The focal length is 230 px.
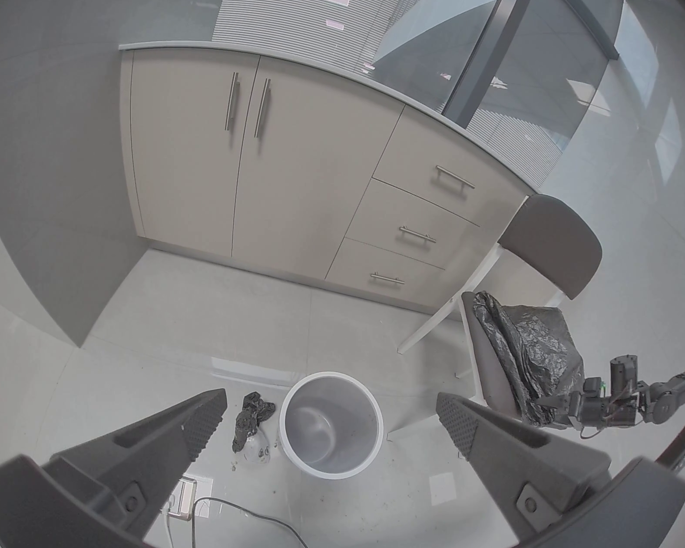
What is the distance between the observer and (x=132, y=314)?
582 millimetres

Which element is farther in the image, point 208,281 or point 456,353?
point 456,353

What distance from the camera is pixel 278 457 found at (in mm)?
493

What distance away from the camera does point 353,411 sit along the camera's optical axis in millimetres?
521

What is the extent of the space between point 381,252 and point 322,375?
19.48 inches

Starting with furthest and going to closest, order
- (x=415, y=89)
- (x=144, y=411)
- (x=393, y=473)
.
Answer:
1. (x=415, y=89)
2. (x=393, y=473)
3. (x=144, y=411)

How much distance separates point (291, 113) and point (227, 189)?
0.295 meters

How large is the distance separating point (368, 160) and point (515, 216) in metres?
0.425

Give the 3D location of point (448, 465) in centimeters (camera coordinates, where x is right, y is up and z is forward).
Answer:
(41.0, -70.4, 62.4)

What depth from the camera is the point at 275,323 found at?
80.3cm

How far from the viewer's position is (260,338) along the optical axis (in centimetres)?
73.8

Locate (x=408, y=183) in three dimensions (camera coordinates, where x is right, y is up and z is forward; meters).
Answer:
(0.197, 0.271, 0.639)

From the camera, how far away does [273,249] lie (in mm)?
784

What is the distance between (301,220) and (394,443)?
2.667ft

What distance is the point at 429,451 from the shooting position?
0.648 meters

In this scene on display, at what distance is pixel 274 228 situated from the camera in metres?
0.725

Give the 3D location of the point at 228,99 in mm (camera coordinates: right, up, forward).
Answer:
(-278, 447, 441)

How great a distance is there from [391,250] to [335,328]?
0.377 m

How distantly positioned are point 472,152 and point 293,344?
2.805ft

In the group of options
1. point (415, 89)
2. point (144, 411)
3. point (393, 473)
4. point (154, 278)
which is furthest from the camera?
point (415, 89)

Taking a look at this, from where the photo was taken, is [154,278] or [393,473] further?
[154,278]

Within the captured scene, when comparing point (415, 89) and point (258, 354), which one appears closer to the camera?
point (258, 354)

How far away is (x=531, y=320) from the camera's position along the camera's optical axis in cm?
50.9
